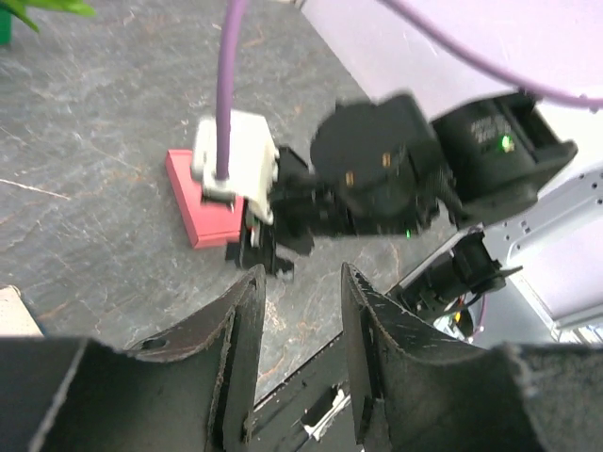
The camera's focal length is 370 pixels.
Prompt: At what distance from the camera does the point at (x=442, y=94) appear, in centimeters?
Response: 81.6 centimeters

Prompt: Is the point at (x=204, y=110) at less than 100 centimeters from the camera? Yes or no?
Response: Yes

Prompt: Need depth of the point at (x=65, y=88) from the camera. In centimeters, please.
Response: 45.8 centimeters

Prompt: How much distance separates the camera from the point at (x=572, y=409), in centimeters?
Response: 3.0 centimeters

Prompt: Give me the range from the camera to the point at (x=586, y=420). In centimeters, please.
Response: 3.0 centimeters

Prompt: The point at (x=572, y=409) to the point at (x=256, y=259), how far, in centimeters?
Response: 26.4 centimeters

